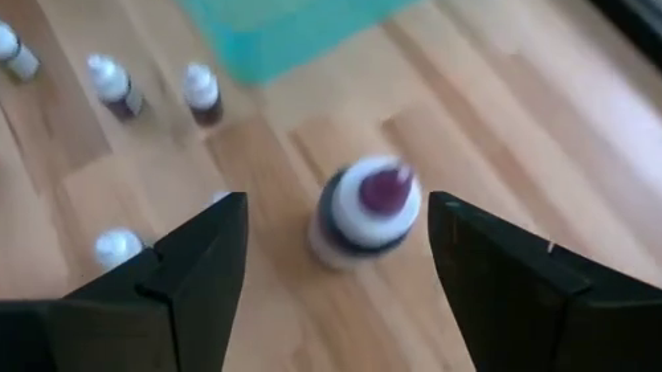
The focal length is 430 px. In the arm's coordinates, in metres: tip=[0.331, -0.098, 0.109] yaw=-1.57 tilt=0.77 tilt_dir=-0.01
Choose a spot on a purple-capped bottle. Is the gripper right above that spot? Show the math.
Purple-capped bottle: pixel (364, 211)
Going straight down, the gripper lands at: (330, 239)
Error right in the picture: about 0.009 m
Error up in the picture: about 0.005 m
Picture right, in the arm's axes = (cos(yaw), sin(yaw)) = (cos(-1.57), sin(-1.57)) = (0.001, -1.000)
Picture up, in the arm's axes = (-sin(yaw), cos(yaw)) = (1.000, 0.001)
Move = error right * picture right + error up * picture up = 0.009 * (0.001, -1.000) + 0.005 * (1.000, 0.001) = (0.005, -0.009) m
New position = tip + move = (0.331, -0.098) + (0.005, -0.009) = (0.336, -0.107) m
Distance to move = sqrt(0.005^2 + (-0.009)^2) = 0.010 m
Lined up (within 0.02 m)? 0.010 < 0.02, so yes
